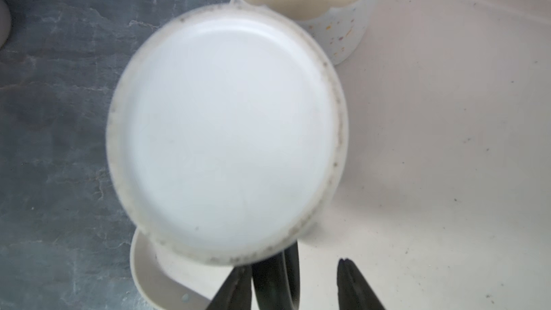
The mug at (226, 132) is the destination. Which way should the tray at (474, 215) be pushed: left or right?
left
Is the tray at (474, 215) sitting left or right of the handle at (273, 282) in the photo?
right
To reach where the handle sits, must the tray at (474, 215) move closer to the camera or farther from the camera?
closer
